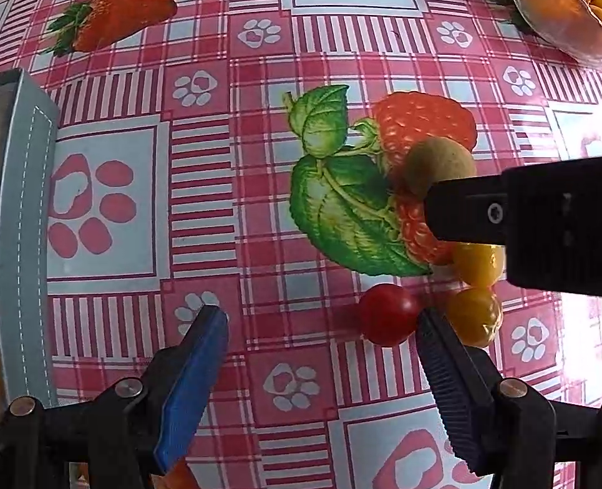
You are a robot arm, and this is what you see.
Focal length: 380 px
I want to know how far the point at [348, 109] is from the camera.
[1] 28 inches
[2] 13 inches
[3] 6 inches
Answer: 3
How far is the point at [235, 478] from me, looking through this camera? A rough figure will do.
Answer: 5 inches
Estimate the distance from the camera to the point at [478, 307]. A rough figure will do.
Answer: 5 inches
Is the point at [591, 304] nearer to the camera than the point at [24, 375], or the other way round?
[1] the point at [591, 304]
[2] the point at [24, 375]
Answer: 2
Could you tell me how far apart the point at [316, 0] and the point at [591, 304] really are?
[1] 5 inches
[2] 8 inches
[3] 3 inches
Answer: 2
